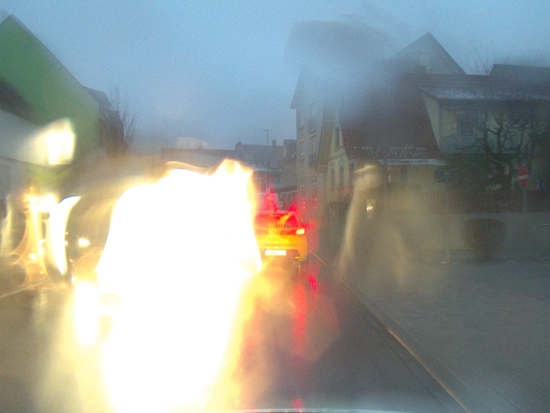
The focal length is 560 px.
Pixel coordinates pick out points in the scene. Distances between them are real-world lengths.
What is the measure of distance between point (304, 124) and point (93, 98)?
1838cm

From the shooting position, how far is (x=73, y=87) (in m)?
38.1

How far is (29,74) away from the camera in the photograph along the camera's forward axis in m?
37.4

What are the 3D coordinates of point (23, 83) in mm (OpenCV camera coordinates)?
(-16779, -7837, 37320)

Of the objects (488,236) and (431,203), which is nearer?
(488,236)

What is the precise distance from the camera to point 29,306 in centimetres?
1215

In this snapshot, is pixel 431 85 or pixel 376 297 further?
pixel 431 85

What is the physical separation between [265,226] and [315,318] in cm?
556

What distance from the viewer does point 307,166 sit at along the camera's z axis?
4815 cm

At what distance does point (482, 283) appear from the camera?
10.2 metres

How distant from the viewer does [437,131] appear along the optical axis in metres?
30.7

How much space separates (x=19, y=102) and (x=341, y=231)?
932 inches

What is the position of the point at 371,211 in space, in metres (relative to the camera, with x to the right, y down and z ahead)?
(3.31, 0.15, 19.07)

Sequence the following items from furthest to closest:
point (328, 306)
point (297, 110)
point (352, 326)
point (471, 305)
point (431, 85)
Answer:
point (297, 110), point (431, 85), point (328, 306), point (471, 305), point (352, 326)

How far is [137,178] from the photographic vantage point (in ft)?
82.0

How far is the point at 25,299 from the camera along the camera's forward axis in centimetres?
1212

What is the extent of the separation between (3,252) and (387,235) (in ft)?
36.9

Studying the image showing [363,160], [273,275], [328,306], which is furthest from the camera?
[363,160]

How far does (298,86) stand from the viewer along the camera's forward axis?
49234 mm

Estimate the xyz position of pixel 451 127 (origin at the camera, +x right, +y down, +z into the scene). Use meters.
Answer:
(9.75, -4.14, 30.38)

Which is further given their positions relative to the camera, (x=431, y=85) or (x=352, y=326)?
(x=431, y=85)

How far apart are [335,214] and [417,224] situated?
9.88 metres

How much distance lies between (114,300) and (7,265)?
2782 millimetres
